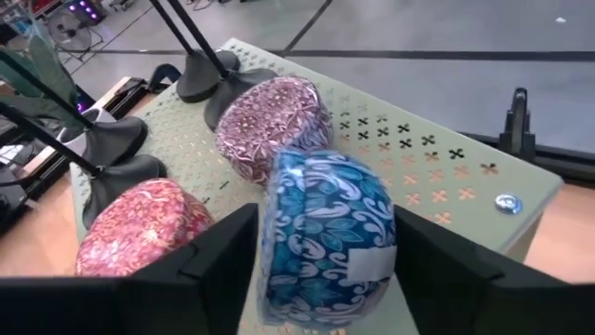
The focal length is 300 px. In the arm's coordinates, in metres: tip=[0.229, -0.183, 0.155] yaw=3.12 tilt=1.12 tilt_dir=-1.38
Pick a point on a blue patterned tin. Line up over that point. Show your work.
Blue patterned tin: at (324, 232)
Spot straight below the gripper: (325, 216)
Error right in the picture ~ 0.006 m
Error up in the picture ~ -0.018 m
Picture right, in the arm's axes = (cos(yaw), sin(yaw)) = (cos(3.12), sin(3.12)) = (-1.000, 0.022)
Picture up, in the arm's axes = (-sin(yaw), cos(yaw)) = (-0.022, -1.000)
Move = error right * picture right + error up * picture up = 0.006 * (-1.000, 0.022) + (-0.018) * (-0.022, -1.000) = (-0.006, 0.018) m
Goal = tip + move = (0.229, -0.183) + (-0.006, 0.018) = (0.223, -0.165) m
Length of the move = sqrt((-0.006)**2 + 0.018**2) = 0.019 m
Lined up to begin with (within 0.02 m)? 0.019 < 0.02, so yes
